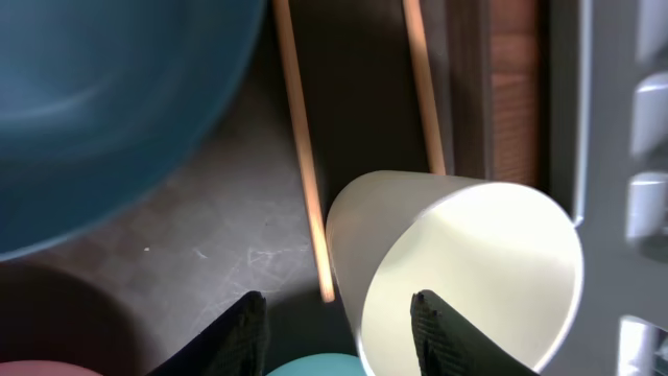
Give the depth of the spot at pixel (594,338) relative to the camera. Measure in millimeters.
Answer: 179 millimeters.
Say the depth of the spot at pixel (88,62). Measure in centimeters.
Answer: 13.2 centimeters.
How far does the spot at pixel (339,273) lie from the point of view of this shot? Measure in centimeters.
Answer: 12.4 centimeters.
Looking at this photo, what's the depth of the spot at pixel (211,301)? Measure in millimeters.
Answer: 165 millimeters.
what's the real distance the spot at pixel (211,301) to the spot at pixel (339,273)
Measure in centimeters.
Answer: 7.9 centimeters.
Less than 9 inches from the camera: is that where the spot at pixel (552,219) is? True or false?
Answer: True.
